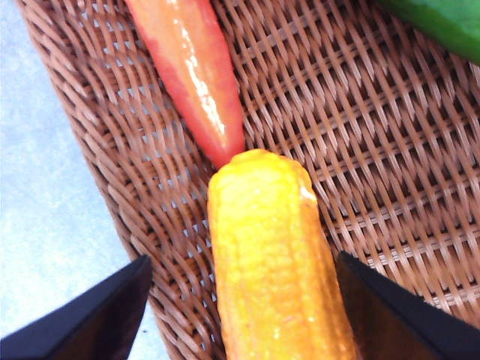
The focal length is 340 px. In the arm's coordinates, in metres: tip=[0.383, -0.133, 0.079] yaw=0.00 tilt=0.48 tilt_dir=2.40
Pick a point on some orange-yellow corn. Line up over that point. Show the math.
Orange-yellow corn: pixel (274, 271)
Spot straight below the gripper: (248, 262)
Gap right in the picture ≈ 0.012 m
Gap up in the picture ≈ 0.000 m
Picture right, in the arm's axes = (cos(yaw), sin(yaw)) = (cos(0.00), sin(0.00)) = (1.000, 0.000)
Picture up, in the arm's axes = (-sin(yaw), cos(yaw)) = (0.000, 1.000)
Move = gap right * picture right + gap up * picture up = 0.012 * (1.000, 0.000) + 0.000 * (0.000, 1.000) = (0.012, 0.000) m
Target = tip + move = (0.383, -0.133) + (0.012, 0.000) = (0.395, -0.133) m
Length of the move = sqrt(0.012^2 + 0.000^2) = 0.012 m
Lined up to begin with (within 0.02 m)? 0.012 < 0.02, so yes
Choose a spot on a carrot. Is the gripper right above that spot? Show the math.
Carrot: pixel (196, 75)
Spot straight below the gripper: (248, 262)
Gap right in the picture ≈ -0.024 m
Gap up in the picture ≈ 0.071 m
Picture right, in the arm's axes = (cos(yaw), sin(yaw)) = (cos(0.00), sin(0.00)) = (1.000, 0.000)
Picture up, in the arm's axes = (-sin(yaw), cos(yaw)) = (0.000, 1.000)
Move = gap right * picture right + gap up * picture up = -0.024 * (1.000, 0.000) + 0.071 * (0.000, 1.000) = (-0.024, 0.071) m
Target = tip + move = (0.383, -0.133) + (-0.024, 0.071) = (0.359, -0.062) m
Length of the move = sqrt((-0.024)^2 + 0.071^2) = 0.075 m
Lined up (within 0.02 m)? 0.075 >= 0.02, so no
